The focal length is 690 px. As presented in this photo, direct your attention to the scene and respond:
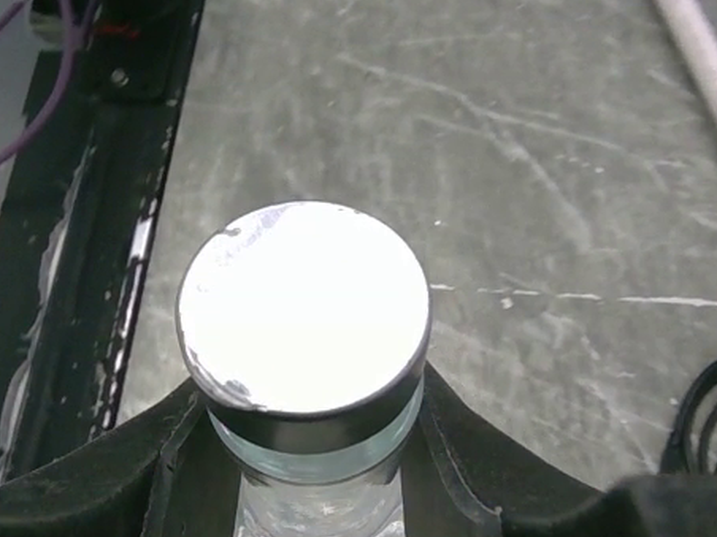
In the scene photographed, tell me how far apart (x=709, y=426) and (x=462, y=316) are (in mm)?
167

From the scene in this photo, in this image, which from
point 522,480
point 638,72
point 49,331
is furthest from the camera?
point 638,72

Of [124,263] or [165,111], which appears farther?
[165,111]

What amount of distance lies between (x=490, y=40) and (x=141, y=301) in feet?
1.12

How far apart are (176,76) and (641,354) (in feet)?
1.34

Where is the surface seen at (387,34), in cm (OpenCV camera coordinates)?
(2.4, -19.3, 56.9)

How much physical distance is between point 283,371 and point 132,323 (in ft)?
1.39

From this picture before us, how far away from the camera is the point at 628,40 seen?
1.826ft

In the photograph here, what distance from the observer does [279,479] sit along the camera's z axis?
0.10m

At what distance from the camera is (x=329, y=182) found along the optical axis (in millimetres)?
516

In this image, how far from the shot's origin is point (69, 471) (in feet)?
0.27

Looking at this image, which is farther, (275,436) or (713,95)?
(713,95)

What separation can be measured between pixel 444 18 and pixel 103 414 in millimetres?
407

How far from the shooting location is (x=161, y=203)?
51.7 cm

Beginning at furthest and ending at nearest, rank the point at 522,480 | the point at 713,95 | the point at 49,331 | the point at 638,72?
the point at 638,72 → the point at 713,95 → the point at 49,331 → the point at 522,480

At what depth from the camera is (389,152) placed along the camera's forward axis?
20.65 inches

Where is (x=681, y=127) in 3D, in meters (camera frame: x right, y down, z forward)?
(0.243, -0.106, 0.522)

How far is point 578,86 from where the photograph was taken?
0.54 meters

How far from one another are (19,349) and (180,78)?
246mm

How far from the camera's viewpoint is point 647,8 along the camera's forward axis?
0.57 m

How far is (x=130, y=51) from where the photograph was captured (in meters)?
0.56

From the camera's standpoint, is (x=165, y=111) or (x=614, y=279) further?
(x=165, y=111)

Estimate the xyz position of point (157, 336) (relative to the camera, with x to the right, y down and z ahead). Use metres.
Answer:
(-0.139, 0.047, 0.473)
